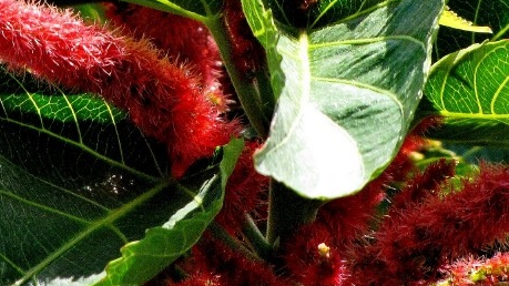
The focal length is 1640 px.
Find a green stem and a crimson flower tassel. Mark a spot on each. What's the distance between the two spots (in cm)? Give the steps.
Green stem: at (240, 81), depth ≈ 58.9 cm
Crimson flower tassel: at (68, 53), depth ≈ 56.6 cm
Difference across the image ≈ 6.1 cm
Depth difference = 58.9 - 56.6 = 2.3 cm
Total distance = √(difference across the image² + depth difference²) = √(6.1² + 2.3²) = 6.5 cm
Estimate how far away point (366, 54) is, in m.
0.543
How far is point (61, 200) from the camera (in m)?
0.577
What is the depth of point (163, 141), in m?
0.594
